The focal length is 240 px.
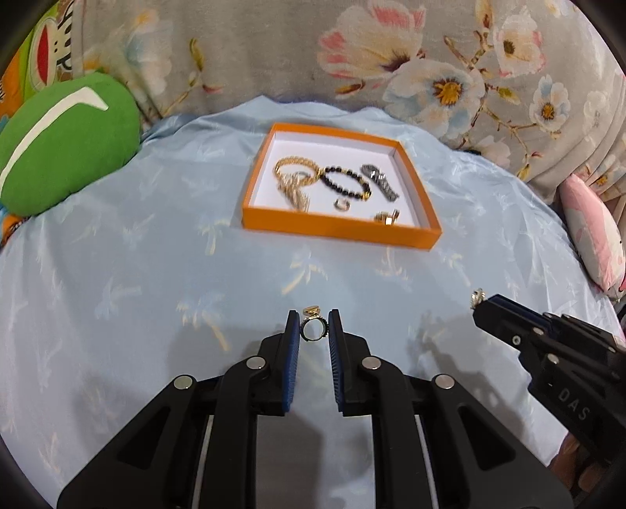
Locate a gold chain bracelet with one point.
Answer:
[294,176]

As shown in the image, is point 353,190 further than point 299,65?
No

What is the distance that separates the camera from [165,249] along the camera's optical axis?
0.648 ft

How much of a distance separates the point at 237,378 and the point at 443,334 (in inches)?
7.01

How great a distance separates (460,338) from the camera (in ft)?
0.579

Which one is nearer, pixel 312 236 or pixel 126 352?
pixel 126 352

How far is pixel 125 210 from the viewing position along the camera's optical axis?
0.725ft

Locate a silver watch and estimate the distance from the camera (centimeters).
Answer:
(379,182), 31.0 centimeters

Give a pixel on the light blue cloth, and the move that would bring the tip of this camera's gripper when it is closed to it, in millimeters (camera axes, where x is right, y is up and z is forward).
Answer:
(157, 274), offset (-135, 17, 47)

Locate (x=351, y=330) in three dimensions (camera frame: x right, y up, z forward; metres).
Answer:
(0.029, -0.057, 0.174)

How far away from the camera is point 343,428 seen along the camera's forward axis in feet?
0.397

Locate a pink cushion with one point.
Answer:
(590, 239)

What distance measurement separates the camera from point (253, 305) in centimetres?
17.7

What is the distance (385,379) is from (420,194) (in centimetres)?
27.1

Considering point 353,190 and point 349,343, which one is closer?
point 349,343

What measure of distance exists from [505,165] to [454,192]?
323mm

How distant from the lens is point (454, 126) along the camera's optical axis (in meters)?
0.411

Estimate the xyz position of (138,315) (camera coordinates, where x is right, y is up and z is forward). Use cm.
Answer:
(-13.6, -4.8, 14.8)

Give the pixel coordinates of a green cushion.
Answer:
(59, 149)

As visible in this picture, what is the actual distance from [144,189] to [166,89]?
0.260 m

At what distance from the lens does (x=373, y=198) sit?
0.295m

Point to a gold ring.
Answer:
(313, 328)

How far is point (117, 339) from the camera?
0.129 meters
